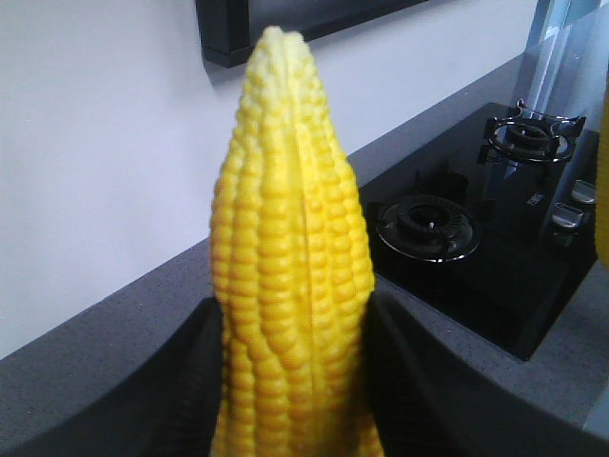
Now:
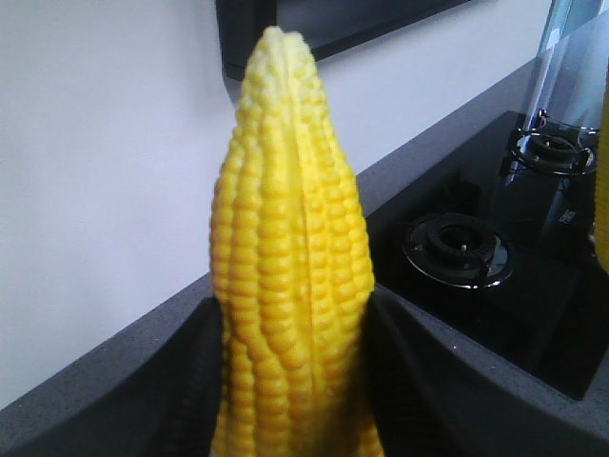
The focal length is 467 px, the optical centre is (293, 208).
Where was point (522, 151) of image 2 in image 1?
[499, 140]
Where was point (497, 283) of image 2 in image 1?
[461, 257]
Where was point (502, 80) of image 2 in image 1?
[489, 74]
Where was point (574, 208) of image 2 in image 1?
[543, 192]
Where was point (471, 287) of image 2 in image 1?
[436, 260]
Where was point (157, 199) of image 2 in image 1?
[141, 174]
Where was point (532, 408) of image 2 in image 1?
on the gripper
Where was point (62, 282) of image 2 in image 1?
[53, 246]
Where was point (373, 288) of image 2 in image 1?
on the gripper
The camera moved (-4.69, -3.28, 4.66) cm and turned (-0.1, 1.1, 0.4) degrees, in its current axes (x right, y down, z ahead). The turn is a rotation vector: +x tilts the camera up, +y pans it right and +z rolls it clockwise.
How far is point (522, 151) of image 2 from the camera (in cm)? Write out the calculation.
Match in image 1: (499, 140)
Lens distortion: small
Corrected for the turn = (499, 140) rotated by (0.1, -1.1, -0.4) degrees = (488, 138)
Disparity in x = 488 - 522 = -34 px
Pixels from centre = 488 - 293 = 195 px
Depth = (focal length × move right - pixels from centre × move ahead) / disparity = (467 × (-4.69) - 195 × 4.66) / (-34) = (-2190.23 - 908.7) / (-34) = -3098.93 / (-34) = 91.1 cm
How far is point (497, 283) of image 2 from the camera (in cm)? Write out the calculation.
Match in image 1: (461, 257)
Lens distortion: small
Corrected for the turn = (461, 257) rotated by (0.1, -1.1, -0.4) degrees = (451, 255)
Disparity in x = 451 - 497 = -46 px
Pixels from centre = 451 - 293 = 158 px
Depth = (focal length × move right - pixels from centre × move ahead) / disparity = (467 × (-4.69) - 158 × 4.66) / (-46) = (-2190.23 - 736.28) / (-46) = -2926.51 / (-46) = 63.6 cm
